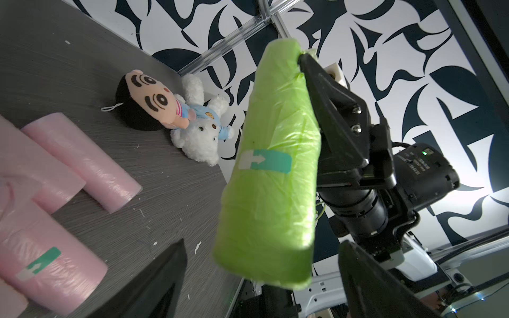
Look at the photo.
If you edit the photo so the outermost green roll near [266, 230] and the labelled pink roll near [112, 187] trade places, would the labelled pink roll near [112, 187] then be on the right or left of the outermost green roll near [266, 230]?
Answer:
right
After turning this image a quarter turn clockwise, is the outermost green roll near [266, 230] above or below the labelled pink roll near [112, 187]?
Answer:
below
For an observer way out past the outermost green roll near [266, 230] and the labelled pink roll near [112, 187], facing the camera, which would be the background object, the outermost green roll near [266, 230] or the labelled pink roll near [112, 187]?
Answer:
the outermost green roll
